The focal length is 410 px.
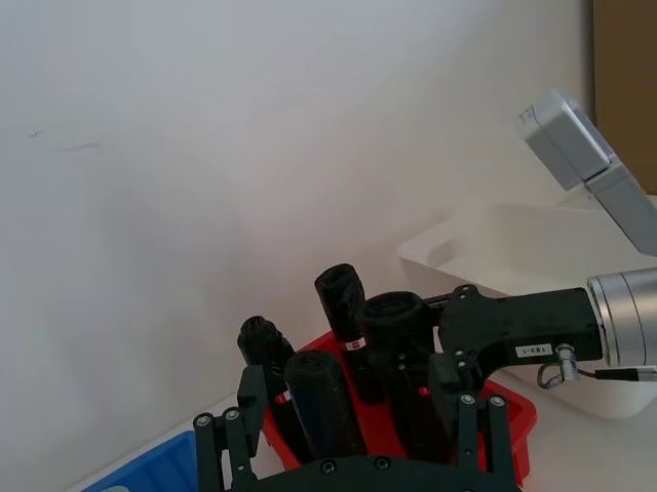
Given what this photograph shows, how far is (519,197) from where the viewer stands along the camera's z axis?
0.750 metres

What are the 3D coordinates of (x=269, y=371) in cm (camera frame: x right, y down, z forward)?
(-5.5, 11.7, 36.2)

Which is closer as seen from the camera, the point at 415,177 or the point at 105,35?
the point at 105,35

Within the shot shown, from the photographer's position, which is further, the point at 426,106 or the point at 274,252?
the point at 426,106

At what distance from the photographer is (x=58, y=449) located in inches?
17.63

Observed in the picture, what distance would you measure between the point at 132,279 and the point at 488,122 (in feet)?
1.934

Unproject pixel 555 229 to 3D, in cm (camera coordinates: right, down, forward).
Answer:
(29.4, -1.5, 52.5)

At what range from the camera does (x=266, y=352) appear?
0.357m

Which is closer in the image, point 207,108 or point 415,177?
point 207,108

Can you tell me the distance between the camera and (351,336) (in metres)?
0.411

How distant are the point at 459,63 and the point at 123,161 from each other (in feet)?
1.655

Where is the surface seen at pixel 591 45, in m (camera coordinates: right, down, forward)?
(0.504, -0.377, 0.775)

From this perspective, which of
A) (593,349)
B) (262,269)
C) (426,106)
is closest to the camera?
(593,349)

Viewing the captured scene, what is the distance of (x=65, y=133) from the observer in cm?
40.5

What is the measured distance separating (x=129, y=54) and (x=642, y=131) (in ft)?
2.640

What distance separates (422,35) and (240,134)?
0.314 meters

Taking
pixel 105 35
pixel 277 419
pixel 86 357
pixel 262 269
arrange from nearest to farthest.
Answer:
pixel 277 419 → pixel 105 35 → pixel 86 357 → pixel 262 269

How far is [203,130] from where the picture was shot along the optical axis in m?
0.469

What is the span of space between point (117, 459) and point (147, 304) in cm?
19.4

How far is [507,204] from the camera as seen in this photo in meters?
0.575

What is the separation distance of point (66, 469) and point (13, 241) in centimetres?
26.6

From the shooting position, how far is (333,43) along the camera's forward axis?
1.725 feet

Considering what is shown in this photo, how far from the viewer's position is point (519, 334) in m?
0.247
